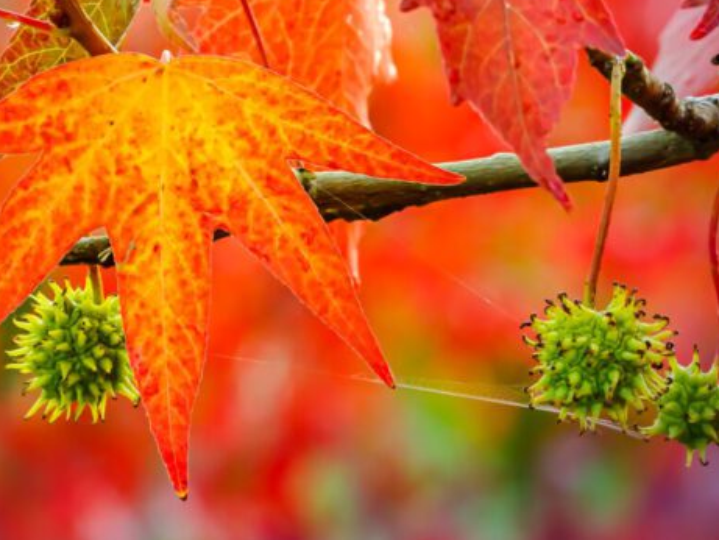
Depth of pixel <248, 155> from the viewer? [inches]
18.7

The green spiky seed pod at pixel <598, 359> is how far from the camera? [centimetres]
49.1

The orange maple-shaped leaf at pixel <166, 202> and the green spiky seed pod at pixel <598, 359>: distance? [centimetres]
9.4

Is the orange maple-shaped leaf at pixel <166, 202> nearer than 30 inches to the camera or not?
yes

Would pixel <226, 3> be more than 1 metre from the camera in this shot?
no

